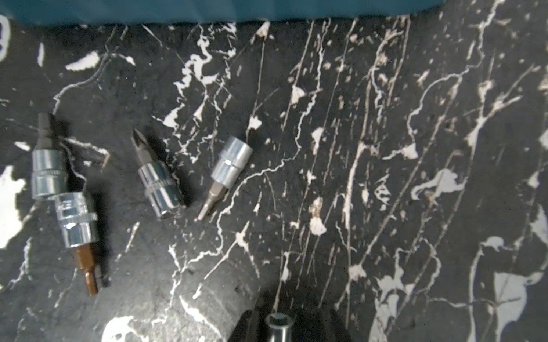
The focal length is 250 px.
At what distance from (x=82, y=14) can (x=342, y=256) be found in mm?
137

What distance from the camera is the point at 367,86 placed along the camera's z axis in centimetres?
10.9

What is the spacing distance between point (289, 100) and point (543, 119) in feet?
0.36

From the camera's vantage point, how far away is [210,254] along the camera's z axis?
4.09 inches

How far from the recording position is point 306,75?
0.11 m

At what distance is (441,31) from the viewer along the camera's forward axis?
110 millimetres

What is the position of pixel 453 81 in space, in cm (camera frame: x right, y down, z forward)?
(8.0, -3.7, 10.6)

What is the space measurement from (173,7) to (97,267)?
0.337 feet

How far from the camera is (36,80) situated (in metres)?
0.12

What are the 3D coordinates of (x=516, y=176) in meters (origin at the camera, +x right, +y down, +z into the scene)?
(0.103, 0.002, 0.098)

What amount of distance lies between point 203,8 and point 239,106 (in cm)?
3.6

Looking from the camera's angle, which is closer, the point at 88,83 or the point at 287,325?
the point at 287,325

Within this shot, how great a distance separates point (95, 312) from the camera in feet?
0.34

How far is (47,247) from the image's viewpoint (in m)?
0.11

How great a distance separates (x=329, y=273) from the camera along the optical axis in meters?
0.10

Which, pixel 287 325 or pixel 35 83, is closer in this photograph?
pixel 287 325

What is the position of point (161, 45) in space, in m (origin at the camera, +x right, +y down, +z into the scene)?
(-0.051, -0.053, 0.119)

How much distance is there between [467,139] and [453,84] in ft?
0.08

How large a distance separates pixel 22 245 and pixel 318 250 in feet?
0.41

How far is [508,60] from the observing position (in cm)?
10.5

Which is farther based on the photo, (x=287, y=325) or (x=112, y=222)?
(x=112, y=222)
